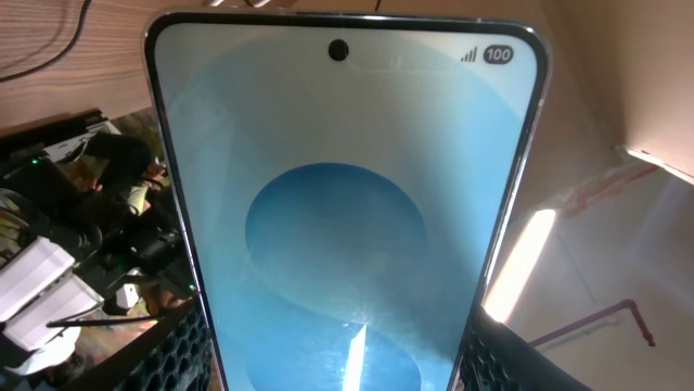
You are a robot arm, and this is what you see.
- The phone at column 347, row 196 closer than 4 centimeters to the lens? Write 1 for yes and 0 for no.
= 0
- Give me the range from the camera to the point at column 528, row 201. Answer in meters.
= 0.958
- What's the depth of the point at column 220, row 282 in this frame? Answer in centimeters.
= 8.5
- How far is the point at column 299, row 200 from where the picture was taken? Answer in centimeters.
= 7.5
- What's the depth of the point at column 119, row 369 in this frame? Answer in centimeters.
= 6.7
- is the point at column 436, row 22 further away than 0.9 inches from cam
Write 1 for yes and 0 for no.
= 1
